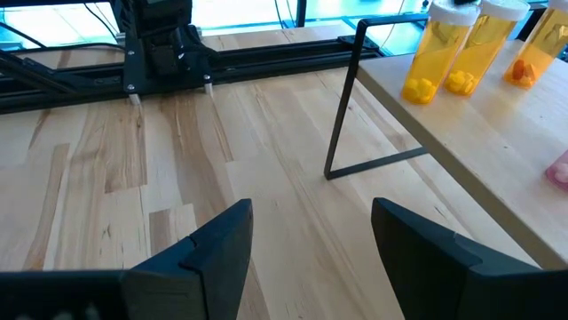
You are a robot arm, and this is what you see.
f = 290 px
(1) What movement along the gripper's own three axes takes its tips to the orange-yellow medicine bottle at 453,19?
Solution: right by 8.1 cm; up by 7.4 cm; forward by 8.2 cm
(2) To grab the yellow bottle at 547,40, do I steer left or right?
Solution: right
(3) Is moving up or moving down in the wrist cam view what aims the gripper at the yellow bottle at 547,40?
Solution: up
